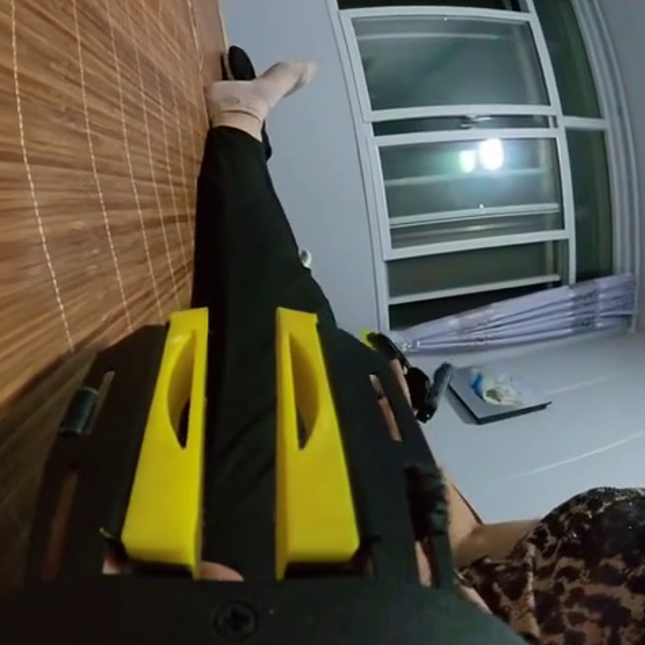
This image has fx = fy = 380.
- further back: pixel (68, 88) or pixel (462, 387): pixel (462, 387)
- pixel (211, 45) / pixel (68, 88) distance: 0.97 m
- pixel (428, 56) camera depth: 2.57 m
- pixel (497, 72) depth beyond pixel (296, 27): 0.36 m
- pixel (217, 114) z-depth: 0.76 m
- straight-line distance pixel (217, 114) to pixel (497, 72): 2.97 m
